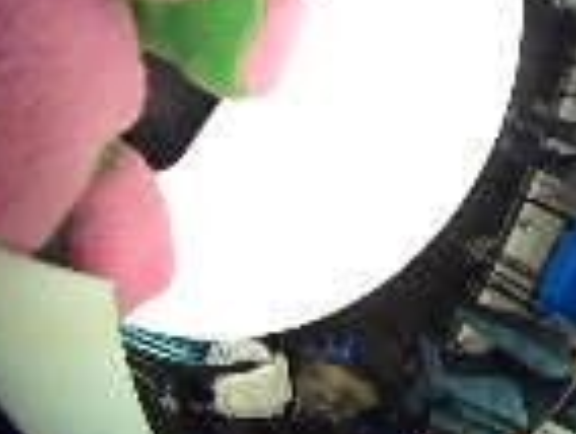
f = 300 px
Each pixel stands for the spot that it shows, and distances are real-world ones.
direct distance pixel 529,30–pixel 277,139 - 205.8 cm
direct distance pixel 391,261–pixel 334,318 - 129.4 cm
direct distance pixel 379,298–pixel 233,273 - 155.0 cm
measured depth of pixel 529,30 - 130.6 cm
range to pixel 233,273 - 52.8 cm
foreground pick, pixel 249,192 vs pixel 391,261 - pixel 249,192
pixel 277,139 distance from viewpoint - 44.0 cm
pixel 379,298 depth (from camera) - 190.5 cm
